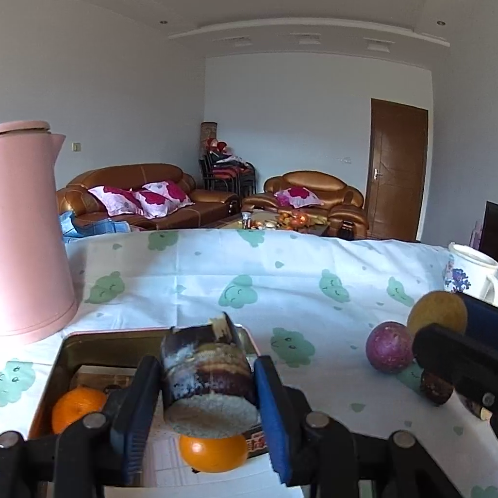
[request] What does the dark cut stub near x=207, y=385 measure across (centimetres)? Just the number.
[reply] 3.4
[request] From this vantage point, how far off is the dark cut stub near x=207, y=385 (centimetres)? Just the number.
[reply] 9.9
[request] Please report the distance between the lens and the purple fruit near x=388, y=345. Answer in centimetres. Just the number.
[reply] 22.5
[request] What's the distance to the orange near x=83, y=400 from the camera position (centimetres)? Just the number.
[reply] 16.5
